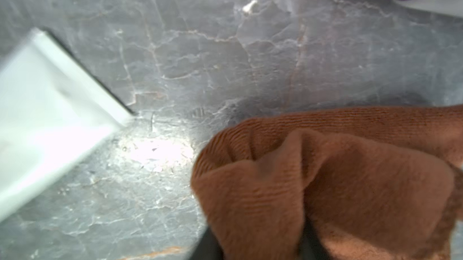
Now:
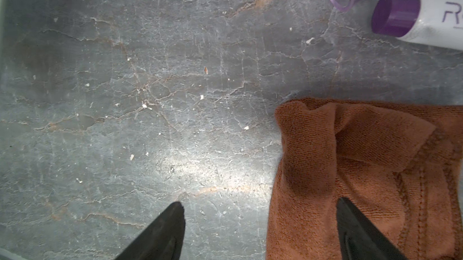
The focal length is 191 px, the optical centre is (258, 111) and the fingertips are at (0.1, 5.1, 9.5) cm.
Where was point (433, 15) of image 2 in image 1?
out of view
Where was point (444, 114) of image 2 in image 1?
[448, 124]
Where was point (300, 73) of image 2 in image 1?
[237, 68]
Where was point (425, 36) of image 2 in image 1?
out of view
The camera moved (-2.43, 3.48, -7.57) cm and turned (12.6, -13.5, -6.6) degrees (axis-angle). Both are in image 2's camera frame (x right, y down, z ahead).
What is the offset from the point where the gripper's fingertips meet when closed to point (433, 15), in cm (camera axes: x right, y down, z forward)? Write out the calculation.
In image 1: out of view, so can't triangulate
Estimated depth ≈ 13.0 cm
Right of the camera ≈ 12.0 cm
Down from the camera ≈ -6.1 cm
Offset = (right, down, depth) - fingertips = (12.0, -6.1, 13.0) - (0.1, 5.1, 9.5) = (11.9, -11.2, 3.5) cm
Would closing now pinch that exact spot? no
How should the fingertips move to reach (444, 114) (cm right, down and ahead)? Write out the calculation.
In image 1: (448, 124)
Lens distortion: small
With the camera's turn undone = (448, 124) rotated by (-12.6, 13.5, 6.6) degrees = (581, 216)
Disparity in x = 581 - 444 = 137 px
Pixels from centre = 581 - 258 = 323 px
Depth = (focal length × move right - pixels from centre × move ahead) / disparity = (191 × (-2.43) - 323 × (-7.57)) / 137 = (-464.13 - (-2445.11)) / 137 = 1980.98 / 137 = 14.5 cm
Right of the camera = (x - centre x) × depth / focal length = (444 - 258) × 14.5 / 191 = 14.1 cm
Down from the camera = (y - centre y) × depth / focal length = (114 - 111) × 14.5 / 191 = 0.2 cm
Offset = (right, down, depth) - fingertips = (14.1, 0.2, 14.5) - (0.1, 5.1, 9.5) = (14.0, -4.9, 5.0) cm
Would closing now pinch that exact spot? no
